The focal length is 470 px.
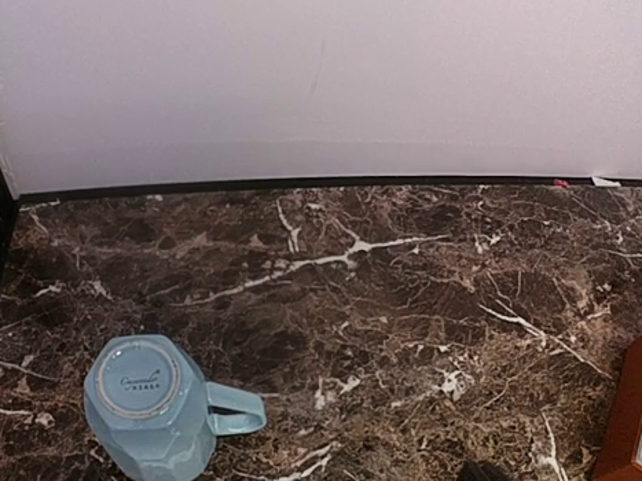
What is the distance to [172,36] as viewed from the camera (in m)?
0.379

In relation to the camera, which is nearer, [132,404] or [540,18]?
[132,404]

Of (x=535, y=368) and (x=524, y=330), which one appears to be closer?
(x=535, y=368)

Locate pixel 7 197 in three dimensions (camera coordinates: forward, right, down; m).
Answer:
(0.450, -0.353, -0.051)

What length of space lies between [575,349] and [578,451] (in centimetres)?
11.0

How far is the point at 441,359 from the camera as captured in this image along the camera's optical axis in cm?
40.2

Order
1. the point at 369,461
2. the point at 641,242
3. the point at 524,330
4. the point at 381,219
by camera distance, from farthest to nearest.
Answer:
the point at 641,242
the point at 381,219
the point at 524,330
the point at 369,461

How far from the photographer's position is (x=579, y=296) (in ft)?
1.569

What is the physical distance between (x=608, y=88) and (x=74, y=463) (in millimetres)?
715

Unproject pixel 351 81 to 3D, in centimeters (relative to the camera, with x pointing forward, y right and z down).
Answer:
(45.7, 3.2, -15.9)

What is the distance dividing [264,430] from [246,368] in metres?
0.054

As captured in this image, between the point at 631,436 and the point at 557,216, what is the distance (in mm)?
312

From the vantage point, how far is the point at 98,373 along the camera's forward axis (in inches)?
9.06

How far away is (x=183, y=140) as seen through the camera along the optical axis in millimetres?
468

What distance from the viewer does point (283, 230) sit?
1.538 ft

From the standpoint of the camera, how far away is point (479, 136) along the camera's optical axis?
1.810 feet

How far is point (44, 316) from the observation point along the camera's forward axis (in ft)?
1.176

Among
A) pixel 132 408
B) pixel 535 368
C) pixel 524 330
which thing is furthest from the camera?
pixel 524 330

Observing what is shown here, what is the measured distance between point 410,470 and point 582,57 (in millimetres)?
490

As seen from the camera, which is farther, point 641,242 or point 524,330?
point 641,242

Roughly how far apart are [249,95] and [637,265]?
527 mm

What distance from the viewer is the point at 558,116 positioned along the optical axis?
0.550 meters

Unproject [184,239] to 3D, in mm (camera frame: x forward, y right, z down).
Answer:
(440, -130, -1)
